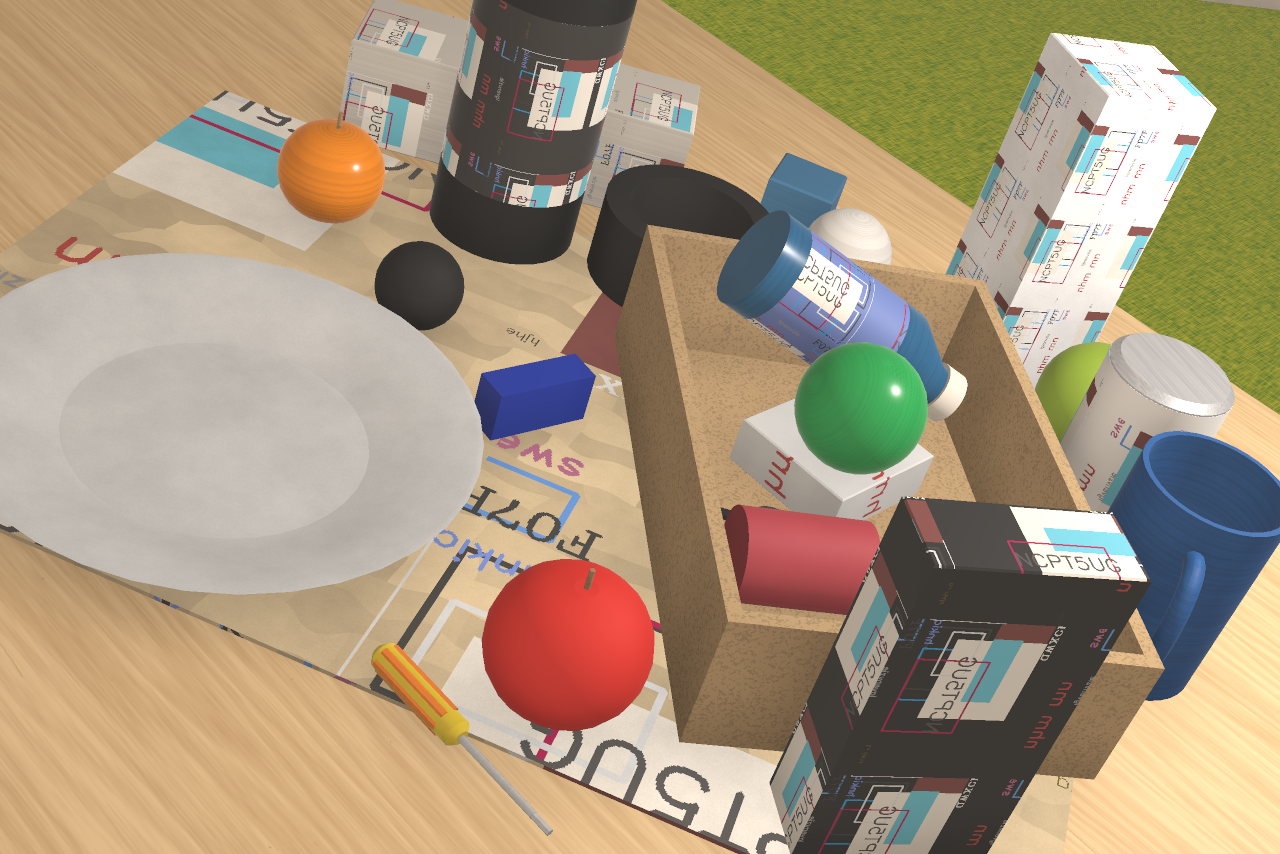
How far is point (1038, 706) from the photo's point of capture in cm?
66.0

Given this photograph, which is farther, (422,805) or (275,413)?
(275,413)

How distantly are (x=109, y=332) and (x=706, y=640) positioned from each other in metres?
0.344

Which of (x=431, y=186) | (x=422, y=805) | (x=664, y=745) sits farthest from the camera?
(x=431, y=186)

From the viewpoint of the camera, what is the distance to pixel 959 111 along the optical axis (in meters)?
3.185

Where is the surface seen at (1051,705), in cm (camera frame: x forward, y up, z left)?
(66.1, -10.9, -16.1)

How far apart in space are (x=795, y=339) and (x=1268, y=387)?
6.579 feet

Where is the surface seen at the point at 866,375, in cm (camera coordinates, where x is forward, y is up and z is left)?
(82.0, 2.5, -11.0)

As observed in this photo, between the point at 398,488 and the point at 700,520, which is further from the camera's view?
the point at 398,488

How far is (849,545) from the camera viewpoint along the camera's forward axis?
78.8 cm

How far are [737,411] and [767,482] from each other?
6.5 centimetres

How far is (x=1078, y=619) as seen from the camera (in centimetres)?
62.9

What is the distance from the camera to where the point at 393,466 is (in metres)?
0.810

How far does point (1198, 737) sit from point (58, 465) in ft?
1.817

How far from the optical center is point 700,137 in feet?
3.882

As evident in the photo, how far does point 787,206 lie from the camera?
107.5cm

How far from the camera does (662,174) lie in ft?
3.348
